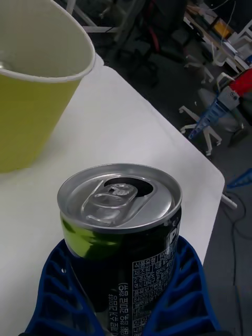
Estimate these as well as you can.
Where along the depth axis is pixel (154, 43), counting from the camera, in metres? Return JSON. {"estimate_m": 2.11}
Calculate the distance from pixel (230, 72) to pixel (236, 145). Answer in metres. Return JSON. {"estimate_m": 2.63}
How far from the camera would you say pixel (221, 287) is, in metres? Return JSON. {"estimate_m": 1.55}
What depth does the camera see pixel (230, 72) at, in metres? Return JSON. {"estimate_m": 4.65}
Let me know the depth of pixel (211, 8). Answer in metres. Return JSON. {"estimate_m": 2.53}
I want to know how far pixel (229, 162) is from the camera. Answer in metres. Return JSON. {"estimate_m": 2.61}
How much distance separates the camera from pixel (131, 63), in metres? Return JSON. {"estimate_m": 2.65}
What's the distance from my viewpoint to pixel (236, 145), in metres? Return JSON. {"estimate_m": 2.97}
